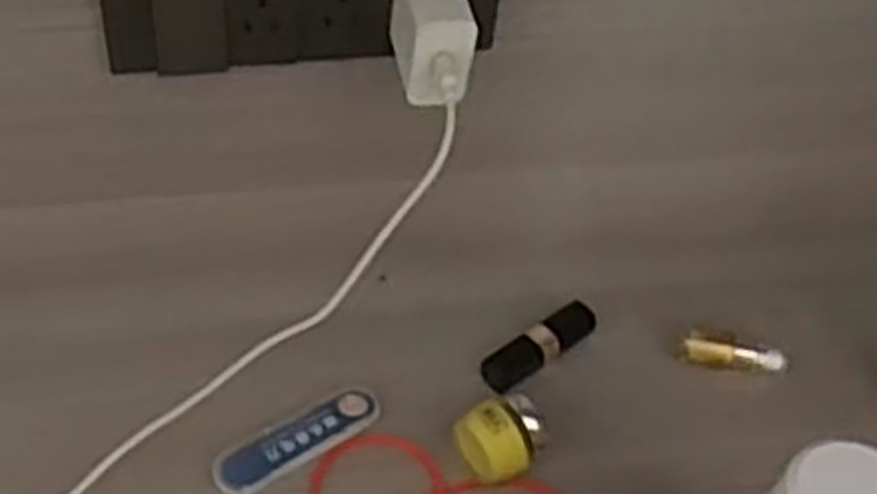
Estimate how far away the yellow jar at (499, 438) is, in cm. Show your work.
Edges: (453, 436), (544, 436)
Physical span ≈ 4.9 cm
Apparent span = 544 − 453 = 91 px
Focal length ≈ 1150 px
Distance from the camera = focal length × physical span / apparent span = 1150 × 4.9 / 91 = 61.9 cm
